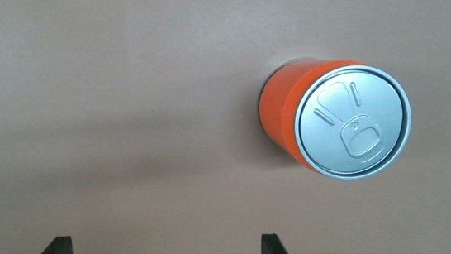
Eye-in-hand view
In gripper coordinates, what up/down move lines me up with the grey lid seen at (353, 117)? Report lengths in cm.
Up 3.3 cm
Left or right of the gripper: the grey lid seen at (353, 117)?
Right
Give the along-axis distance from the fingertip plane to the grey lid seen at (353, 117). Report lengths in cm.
28.9 cm
